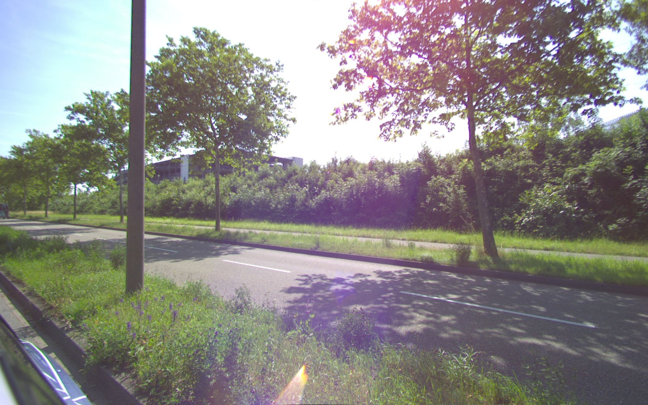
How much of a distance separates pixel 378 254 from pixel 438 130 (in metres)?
5.86

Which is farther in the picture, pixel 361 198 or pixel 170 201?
pixel 170 201

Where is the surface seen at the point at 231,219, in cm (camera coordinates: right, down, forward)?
(-906, 188, 3500)

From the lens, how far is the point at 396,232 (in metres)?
21.2

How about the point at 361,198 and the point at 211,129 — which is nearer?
the point at 211,129

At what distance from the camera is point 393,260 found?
32.4ft

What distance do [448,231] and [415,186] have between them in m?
6.51

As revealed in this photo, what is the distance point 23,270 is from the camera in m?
6.46

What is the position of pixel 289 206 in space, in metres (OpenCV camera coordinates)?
(-2.72, 0.45, 31.45)

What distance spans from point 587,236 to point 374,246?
11406mm

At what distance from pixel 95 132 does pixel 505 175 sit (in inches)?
1233

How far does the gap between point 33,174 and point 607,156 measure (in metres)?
64.1

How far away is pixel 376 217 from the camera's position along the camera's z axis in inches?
989

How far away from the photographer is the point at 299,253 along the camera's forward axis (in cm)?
1237

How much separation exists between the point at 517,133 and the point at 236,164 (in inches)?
618

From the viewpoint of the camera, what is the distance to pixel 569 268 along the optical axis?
25.2ft

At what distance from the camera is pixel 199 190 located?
48.7m

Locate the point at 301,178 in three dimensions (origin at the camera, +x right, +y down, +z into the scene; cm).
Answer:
(-193, -240, 3637)

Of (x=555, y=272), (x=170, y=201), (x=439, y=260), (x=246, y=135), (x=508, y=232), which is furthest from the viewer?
(x=170, y=201)

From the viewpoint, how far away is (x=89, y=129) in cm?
3013

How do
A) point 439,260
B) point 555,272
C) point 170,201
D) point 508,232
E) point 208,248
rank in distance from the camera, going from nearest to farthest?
1. point 555,272
2. point 439,260
3. point 208,248
4. point 508,232
5. point 170,201

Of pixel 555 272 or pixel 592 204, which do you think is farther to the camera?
pixel 592 204

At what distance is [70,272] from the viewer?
19.9 ft
